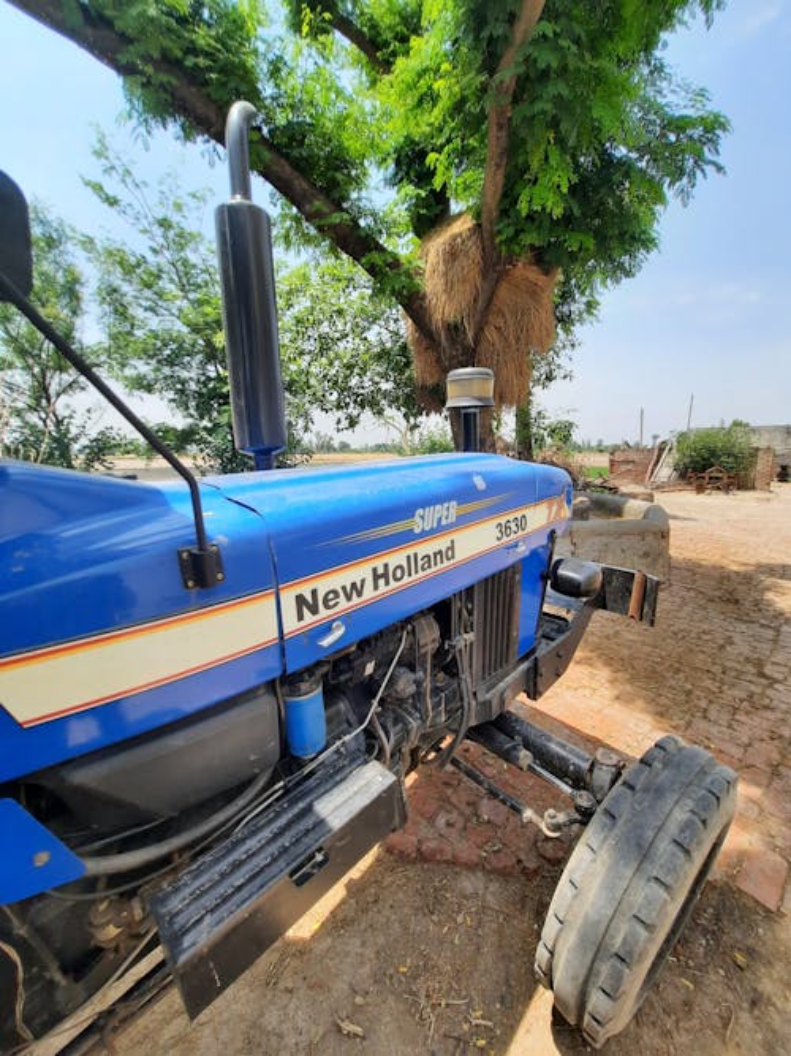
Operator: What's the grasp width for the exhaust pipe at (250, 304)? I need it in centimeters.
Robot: roughly 11.2 cm
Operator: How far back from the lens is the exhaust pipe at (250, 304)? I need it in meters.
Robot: roughly 1.304 m
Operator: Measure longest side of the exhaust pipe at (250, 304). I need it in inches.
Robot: roughly 33.6 in
